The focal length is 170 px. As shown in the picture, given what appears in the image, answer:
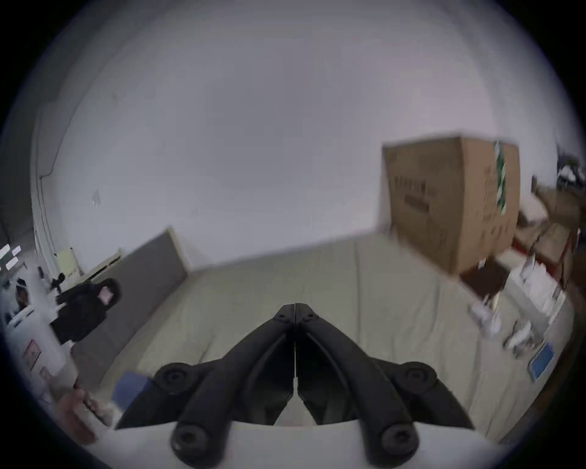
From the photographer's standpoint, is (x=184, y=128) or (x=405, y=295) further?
(x=184, y=128)

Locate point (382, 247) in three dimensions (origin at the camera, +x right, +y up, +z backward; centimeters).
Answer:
(46.2, -6.3, -81.6)

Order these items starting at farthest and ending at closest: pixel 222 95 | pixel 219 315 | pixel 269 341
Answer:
pixel 222 95 → pixel 219 315 → pixel 269 341

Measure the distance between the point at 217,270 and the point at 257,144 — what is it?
851 mm

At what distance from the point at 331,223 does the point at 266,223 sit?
0.403 metres

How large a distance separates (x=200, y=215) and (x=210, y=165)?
0.336 metres

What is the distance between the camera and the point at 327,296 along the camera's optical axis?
2.028 ft

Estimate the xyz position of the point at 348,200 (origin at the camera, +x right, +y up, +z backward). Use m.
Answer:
(0.332, 0.207, -0.990)

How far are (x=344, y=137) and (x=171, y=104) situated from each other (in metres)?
1.179

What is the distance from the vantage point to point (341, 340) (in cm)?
6.8

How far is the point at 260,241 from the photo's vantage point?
3.641 ft

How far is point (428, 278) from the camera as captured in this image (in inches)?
20.04

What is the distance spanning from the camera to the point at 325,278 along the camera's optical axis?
0.730m

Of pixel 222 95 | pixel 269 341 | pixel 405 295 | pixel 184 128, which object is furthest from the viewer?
pixel 184 128

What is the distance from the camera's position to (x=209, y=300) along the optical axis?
0.782 m

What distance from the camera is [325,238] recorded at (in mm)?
1083

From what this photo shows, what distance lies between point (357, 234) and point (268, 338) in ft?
3.411

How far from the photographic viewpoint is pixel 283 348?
78 millimetres

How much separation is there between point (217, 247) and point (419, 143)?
4.253 feet

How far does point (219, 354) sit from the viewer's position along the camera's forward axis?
45.7 centimetres

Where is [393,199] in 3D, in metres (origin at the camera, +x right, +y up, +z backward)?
(0.606, 0.211, -0.919)

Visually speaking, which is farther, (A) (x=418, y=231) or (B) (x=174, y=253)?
(B) (x=174, y=253)

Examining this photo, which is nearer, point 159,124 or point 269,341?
point 269,341
